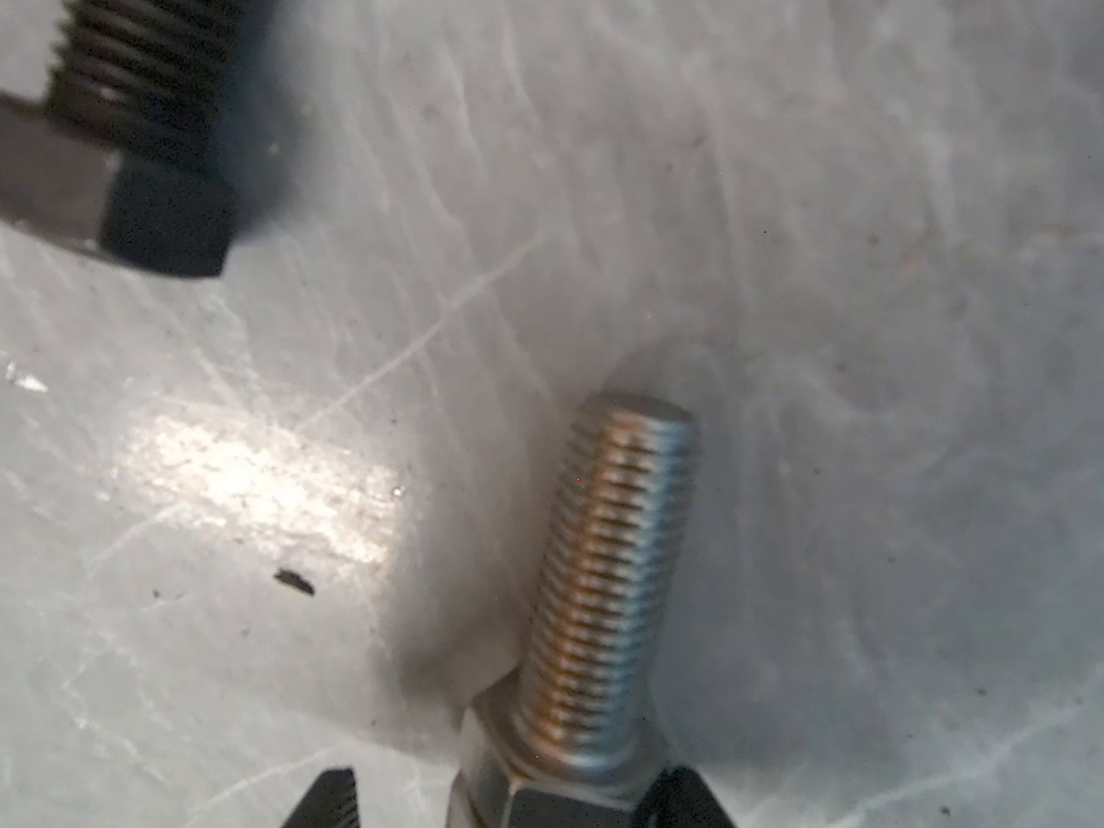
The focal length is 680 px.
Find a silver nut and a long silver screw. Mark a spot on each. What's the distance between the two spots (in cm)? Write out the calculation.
Silver nut: pixel (559, 816), depth ≈ 7.8 cm
Long silver screw: pixel (632, 442), depth ≈ 7.5 cm
Gap across the image ≈ 4.1 cm
Depth gap = 7.8 - 7.5 = 0.3 cm
Total distance = √(gap across the image² + depth gap²) = √(4.1² + 0.3²) = 4.1 cm
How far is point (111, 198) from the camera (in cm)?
6.2
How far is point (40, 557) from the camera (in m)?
0.10
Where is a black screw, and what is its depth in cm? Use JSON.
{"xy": [88, 168], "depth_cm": 6.1}
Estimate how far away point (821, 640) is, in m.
0.09
